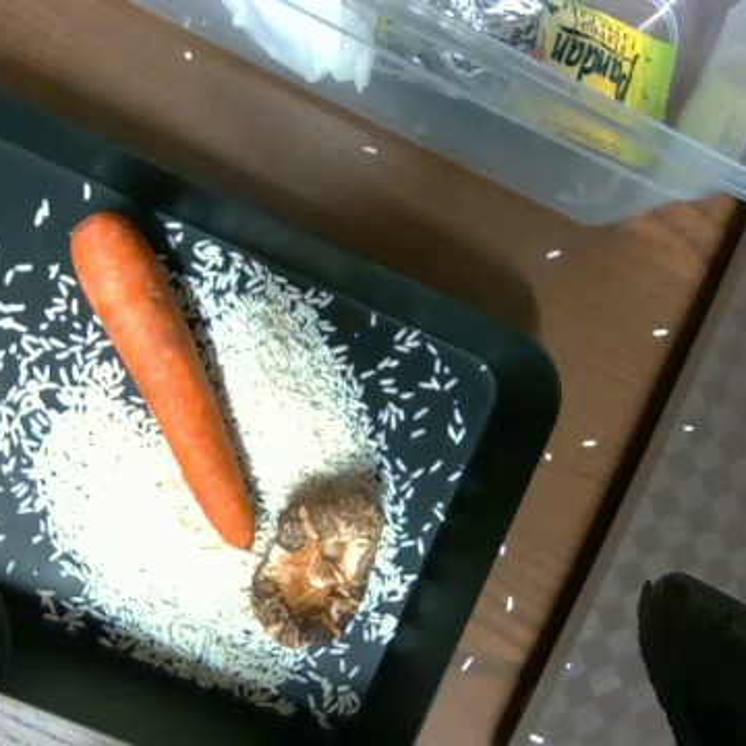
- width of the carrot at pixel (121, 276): 2.3 centimetres
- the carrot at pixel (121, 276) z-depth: 23.8 centimetres
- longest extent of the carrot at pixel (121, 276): 13.2 centimetres
